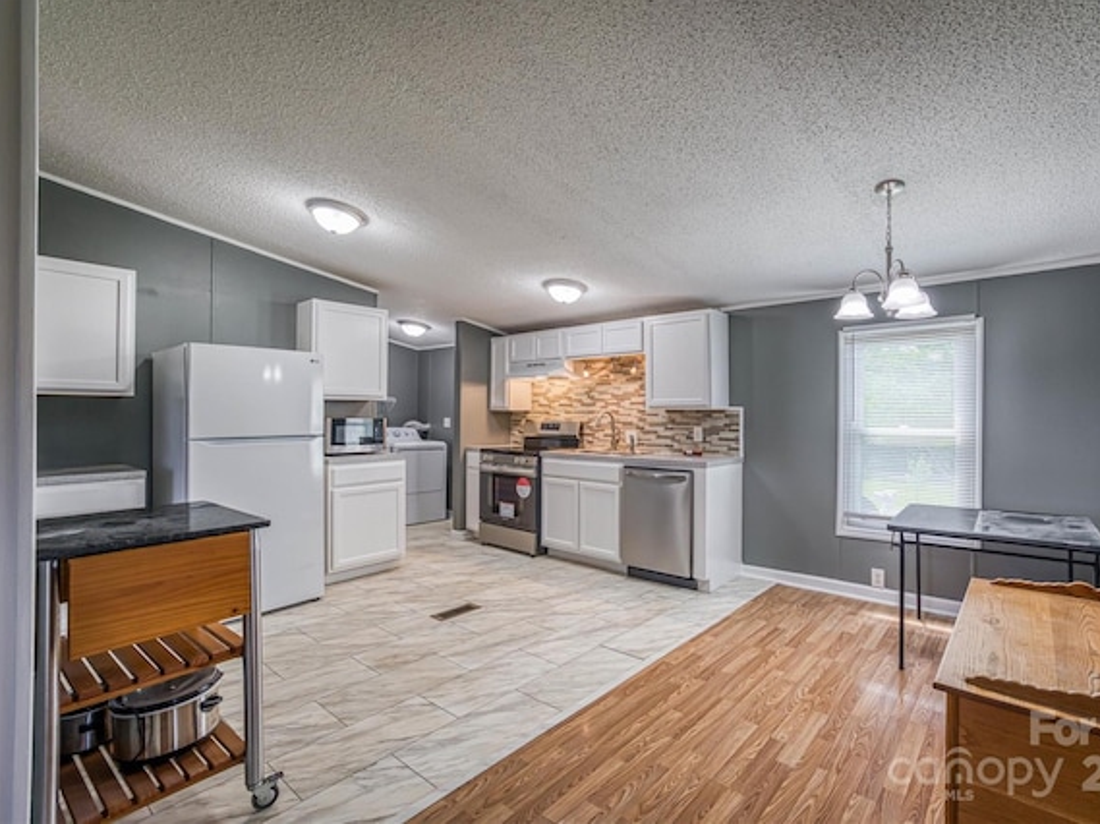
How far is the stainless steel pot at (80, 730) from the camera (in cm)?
176.1
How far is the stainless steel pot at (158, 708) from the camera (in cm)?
176.7
